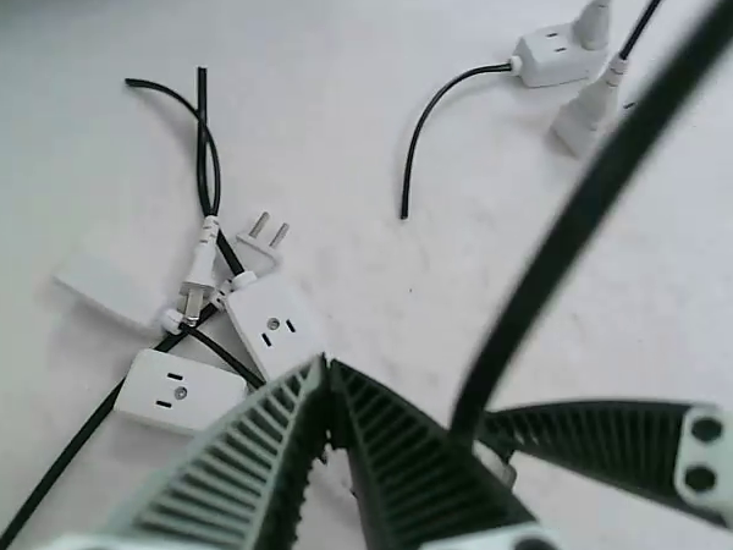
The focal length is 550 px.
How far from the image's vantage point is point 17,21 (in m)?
0.283

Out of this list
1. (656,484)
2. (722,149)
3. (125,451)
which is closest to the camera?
(656,484)

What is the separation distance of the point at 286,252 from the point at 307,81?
0.092 m

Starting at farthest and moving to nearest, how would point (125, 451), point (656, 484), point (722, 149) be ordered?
point (722, 149) > point (125, 451) > point (656, 484)

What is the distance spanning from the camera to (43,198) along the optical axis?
254 mm

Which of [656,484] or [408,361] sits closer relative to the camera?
[656,484]

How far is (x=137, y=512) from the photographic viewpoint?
0.272 feet

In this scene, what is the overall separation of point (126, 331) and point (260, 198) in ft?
0.274

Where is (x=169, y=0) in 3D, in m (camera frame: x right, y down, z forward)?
(-0.104, -0.145, 0.290)

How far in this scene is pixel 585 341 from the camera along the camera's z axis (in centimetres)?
24.6

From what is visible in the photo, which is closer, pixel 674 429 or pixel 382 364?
pixel 674 429

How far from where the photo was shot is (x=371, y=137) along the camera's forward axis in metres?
0.271

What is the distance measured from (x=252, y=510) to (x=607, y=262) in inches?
8.56

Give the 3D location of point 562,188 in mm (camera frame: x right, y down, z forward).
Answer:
(93, -41, 267)

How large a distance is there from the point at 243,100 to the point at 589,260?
0.597 ft

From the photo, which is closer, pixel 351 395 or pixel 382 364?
pixel 351 395

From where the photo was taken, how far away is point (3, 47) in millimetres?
278

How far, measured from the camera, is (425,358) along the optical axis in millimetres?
241

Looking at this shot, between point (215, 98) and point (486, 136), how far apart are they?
0.135 meters

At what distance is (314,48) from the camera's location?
285mm

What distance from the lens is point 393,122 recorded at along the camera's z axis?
274 millimetres

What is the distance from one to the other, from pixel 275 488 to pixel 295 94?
224mm

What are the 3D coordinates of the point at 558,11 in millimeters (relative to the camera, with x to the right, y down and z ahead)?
(103, -141, 299)
